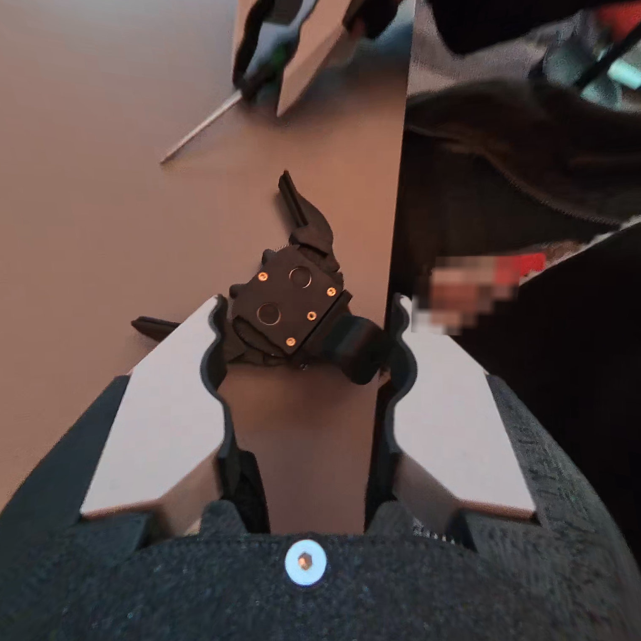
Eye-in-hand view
Query: What's the distance to the point at x=166, y=198 from the camera position (mm)?
Result: 216 mm
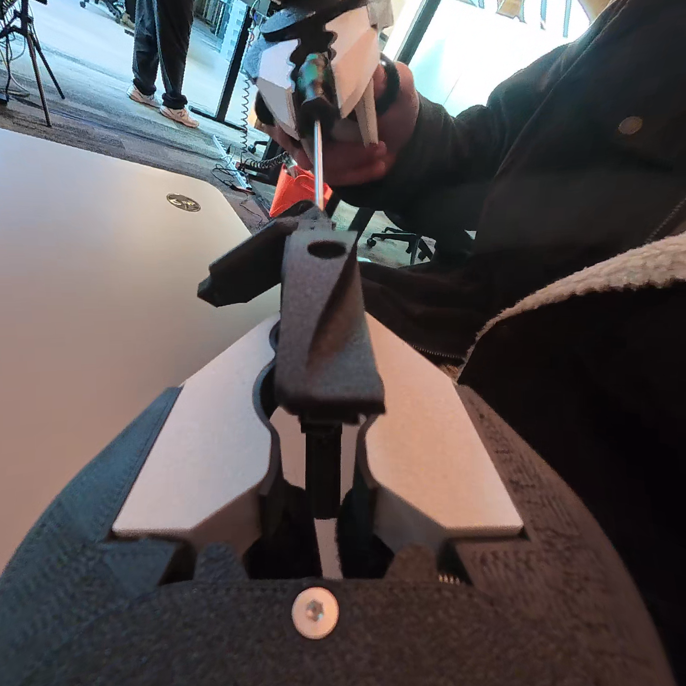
Query: What's the distance to the point at x=554, y=302 from the camera position (mm)?
Result: 312 mm
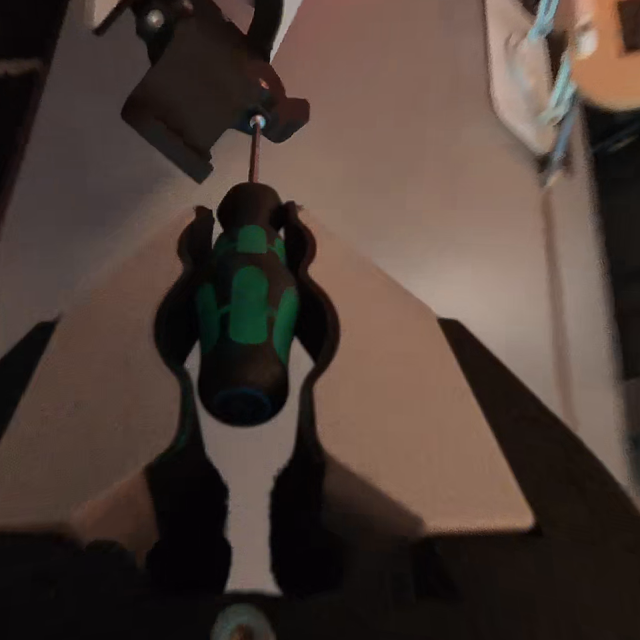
Query: What's the distance to the point at x=253, y=347 from the camera position (mm)?
Result: 85 mm
